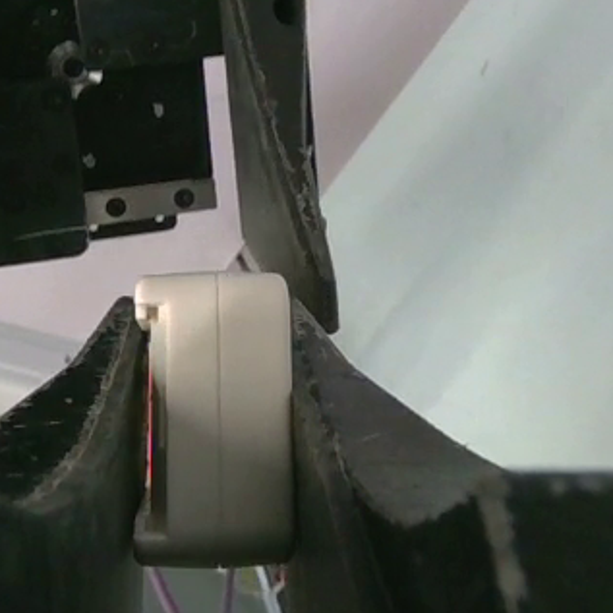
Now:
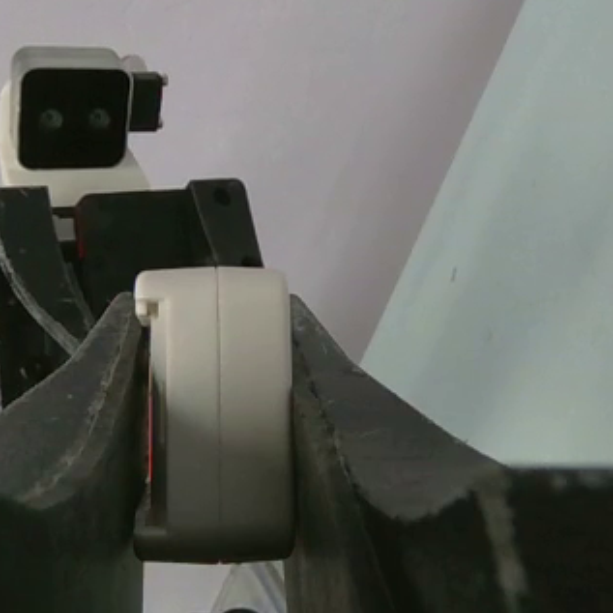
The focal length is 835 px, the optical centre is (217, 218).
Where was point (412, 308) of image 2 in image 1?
[433, 92]
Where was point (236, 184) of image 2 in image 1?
moved
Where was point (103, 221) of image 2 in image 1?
moved
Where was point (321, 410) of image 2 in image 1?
on the gripper
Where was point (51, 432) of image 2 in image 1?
on the gripper
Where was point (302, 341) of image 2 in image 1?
on the gripper
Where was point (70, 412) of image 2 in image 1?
on the gripper
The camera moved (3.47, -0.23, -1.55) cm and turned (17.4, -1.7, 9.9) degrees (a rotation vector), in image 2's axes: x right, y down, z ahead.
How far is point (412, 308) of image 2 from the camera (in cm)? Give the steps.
Match in image 1: (433, 92)
Lens distortion: small
Corrected for the turn = (433, 92) rotated by (-17.4, 1.7, -9.9) degrees = (455, 309)
Disparity in x = 455 - 412 = 43 px
Pixels from centre = 455 - 217 = 238 px
Depth = (focal length * move right - pixels from centre * move ahead) / disparity = (835 * 3.47 - 238 * (-1.55)) / 43 = (2897.45 - (-368.9)) / 43 = 3266.35 / 43 = 76.0 cm
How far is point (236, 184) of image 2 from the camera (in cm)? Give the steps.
Match in image 1: it moved, so can't triangulate
Depth by eye ~ 31.0 cm
